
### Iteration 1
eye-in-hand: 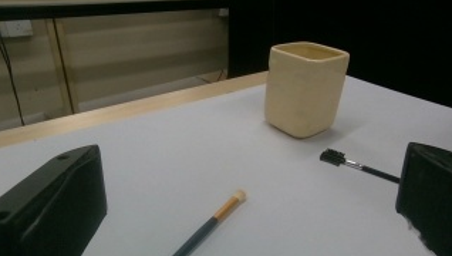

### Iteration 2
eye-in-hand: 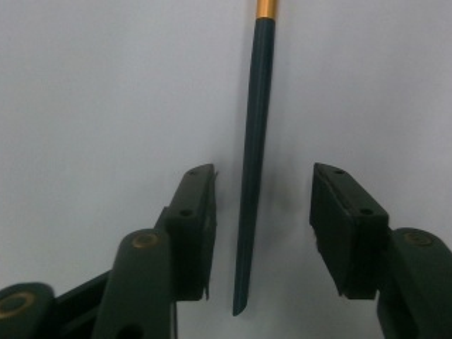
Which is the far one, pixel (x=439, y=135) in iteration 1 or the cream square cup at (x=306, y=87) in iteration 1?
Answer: pixel (x=439, y=135) in iteration 1

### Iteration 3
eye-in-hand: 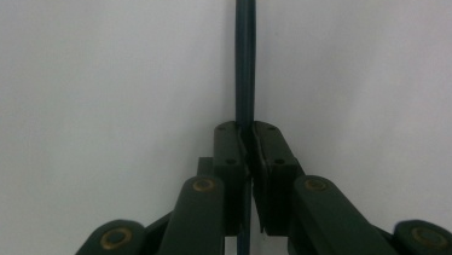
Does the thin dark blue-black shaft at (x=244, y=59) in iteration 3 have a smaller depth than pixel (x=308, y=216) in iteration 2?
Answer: yes

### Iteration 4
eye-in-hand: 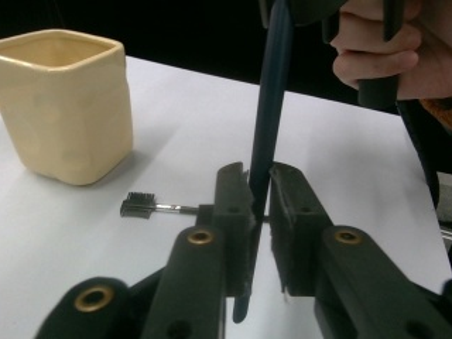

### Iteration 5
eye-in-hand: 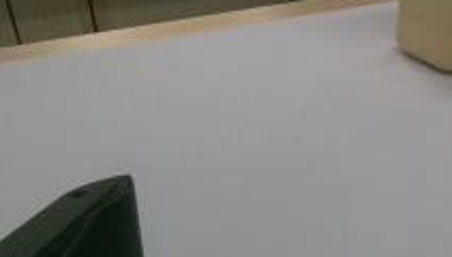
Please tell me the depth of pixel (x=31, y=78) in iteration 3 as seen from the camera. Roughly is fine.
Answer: approx. 10 centimeters
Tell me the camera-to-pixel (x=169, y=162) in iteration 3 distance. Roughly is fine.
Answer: approx. 11 centimeters
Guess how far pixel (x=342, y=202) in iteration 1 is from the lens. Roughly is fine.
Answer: approx. 31 centimeters
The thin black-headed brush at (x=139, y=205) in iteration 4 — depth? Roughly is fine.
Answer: approx. 26 centimeters
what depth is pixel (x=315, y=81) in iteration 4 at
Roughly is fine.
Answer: approx. 73 centimeters
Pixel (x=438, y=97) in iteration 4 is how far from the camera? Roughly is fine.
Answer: approx. 23 centimeters
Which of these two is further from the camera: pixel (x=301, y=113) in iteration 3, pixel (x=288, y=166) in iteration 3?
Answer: pixel (x=301, y=113) in iteration 3
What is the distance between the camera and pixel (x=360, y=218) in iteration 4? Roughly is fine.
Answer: approx. 28 centimeters
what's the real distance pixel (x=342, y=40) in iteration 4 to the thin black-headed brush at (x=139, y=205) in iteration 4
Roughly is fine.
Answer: approx. 20 centimeters
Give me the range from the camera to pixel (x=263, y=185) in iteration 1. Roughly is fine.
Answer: approx. 33 centimeters
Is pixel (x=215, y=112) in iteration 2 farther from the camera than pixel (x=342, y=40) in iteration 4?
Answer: no
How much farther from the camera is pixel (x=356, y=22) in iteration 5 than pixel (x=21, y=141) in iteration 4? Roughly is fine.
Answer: 25 centimeters
